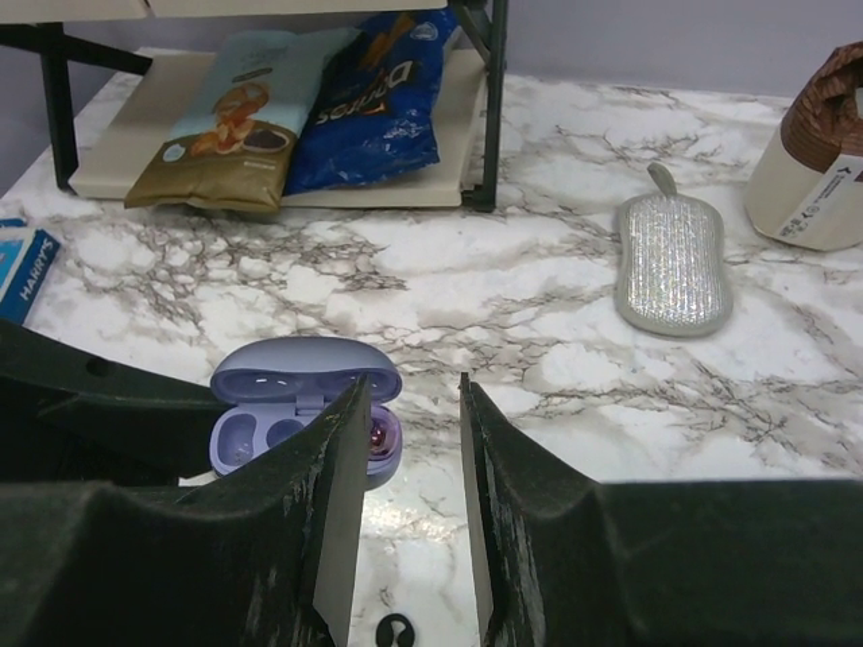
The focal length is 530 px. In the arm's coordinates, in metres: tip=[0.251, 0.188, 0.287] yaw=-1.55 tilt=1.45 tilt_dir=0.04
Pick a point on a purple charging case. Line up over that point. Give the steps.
Purple charging case: at (283, 380)
Where the gripper would land: (478, 559)
Gap right in the image ≈ -0.047 m
Gap up in the image ≈ 0.016 m
Image right, in the arm's axes = (cos(yaw), sin(yaw)) = (cos(-1.55), sin(-1.55)) = (0.021, -1.000)
Image up, in the arm's axes = (-sin(yaw), cos(yaw)) = (1.000, 0.021)
Move = gap right · image right + gap up · image up = -0.047 · (0.021, -1.000) + 0.016 · (1.000, 0.021) = (0.015, 0.047) m
Target = tip + move = (0.251, 0.188) + (0.015, 0.047) = (0.266, 0.235) m
Distance to move = √(0.015² + 0.047²) = 0.049 m
Lined up to begin with (within 0.02 m)? 0.049 ≥ 0.02, so no
